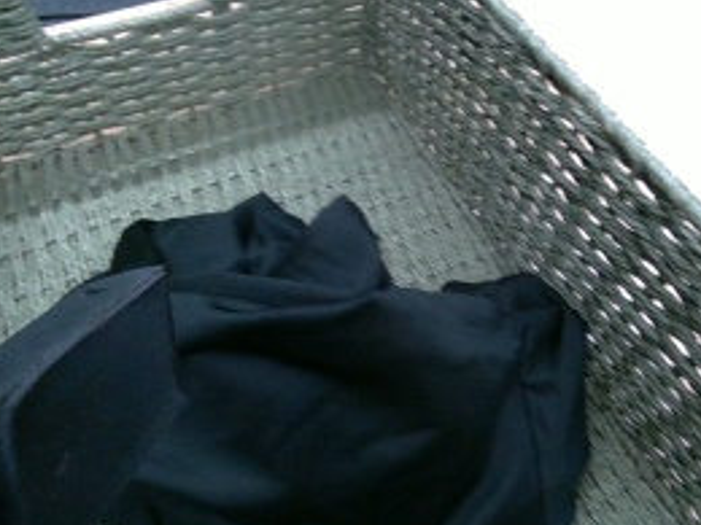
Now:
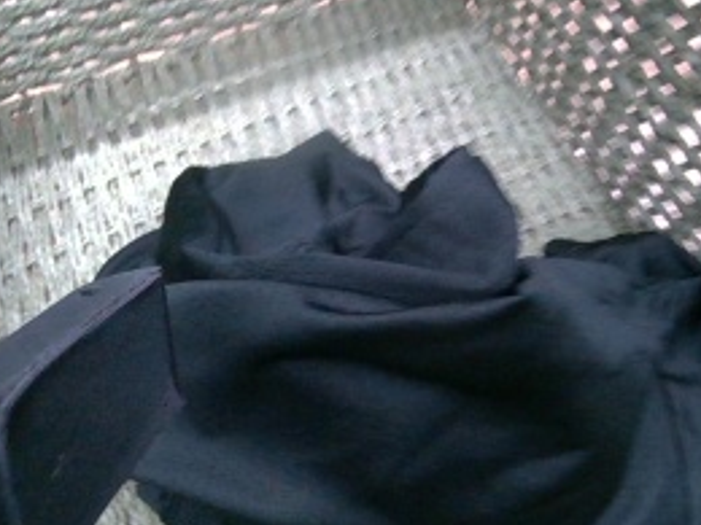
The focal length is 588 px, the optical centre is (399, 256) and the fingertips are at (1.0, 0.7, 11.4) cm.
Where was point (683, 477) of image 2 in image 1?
[537, 468]
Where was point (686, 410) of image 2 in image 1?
[540, 412]
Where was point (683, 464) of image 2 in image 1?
[537, 457]
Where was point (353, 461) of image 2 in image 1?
[248, 435]
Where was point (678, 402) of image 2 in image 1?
[533, 405]
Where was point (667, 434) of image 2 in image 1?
[524, 432]
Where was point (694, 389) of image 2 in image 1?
[548, 395]
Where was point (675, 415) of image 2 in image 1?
[530, 416]
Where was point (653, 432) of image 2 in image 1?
[511, 429]
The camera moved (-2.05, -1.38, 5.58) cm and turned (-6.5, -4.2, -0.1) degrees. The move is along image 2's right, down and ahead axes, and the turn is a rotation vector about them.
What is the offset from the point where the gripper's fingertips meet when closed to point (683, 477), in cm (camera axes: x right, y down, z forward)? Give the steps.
In image 1: (537, 468)
Lens distortion: small
Without the rotation = (537, 468) rotated by (6.5, 4.2, 0.1) degrees = (578, 399)
Shift in x = 578 - 683 = -105 px
Pixels from centre = 578 - 399 = 179 px
Depth = (focal length * move right - pixels from centre * move ahead) / shift = (588 * (-2.05) - 179 * 5.58) / (-105) = (-1205.4 - 998.82) / (-105) = -2204.22 / (-105) = 21.0 cm
Right of the camera = (x - centre x) * depth / focal length = (683 - 399) * 21.0 / 588 = 10.1 cm
Down from the camera = (y - centre y) * depth / focal length = (477 - 256) * 21.0 / 588 = 7.9 cm
Offset = (right, down, depth) - fingertips = (10.1, 7.9, 21.0) - (1.0, 0.7, 11.4) = (9.1, 7.2, 9.6) cm
Between the fingers? no
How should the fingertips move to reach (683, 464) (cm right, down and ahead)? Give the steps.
In image 1: (537, 457)
Lens distortion: small
Without the rotation = (537, 457) rotated by (6.5, 4.2, 0.1) degrees = (578, 388)
Shift in x = 578 - 683 = -105 px
Pixels from centre = 578 - 399 = 179 px
Depth = (focal length * move right - pixels from centre * move ahead) / shift = (588 * (-2.05) - 179 * 5.58) / (-105) = (-1205.4 - 998.82) / (-105) = -2204.22 / (-105) = 21.0 cm
Right of the camera = (x - centre x) * depth / focal length = (683 - 399) * 21.0 / 588 = 10.1 cm
Down from the camera = (y - centre y) * depth / focal length = (464 - 256) * 21.0 / 588 = 7.4 cm
Offset = (right, down, depth) - fingertips = (10.1, 7.4, 21.0) - (1.0, 0.7, 11.4) = (9.1, 6.7, 9.6) cm
Between the fingers? no
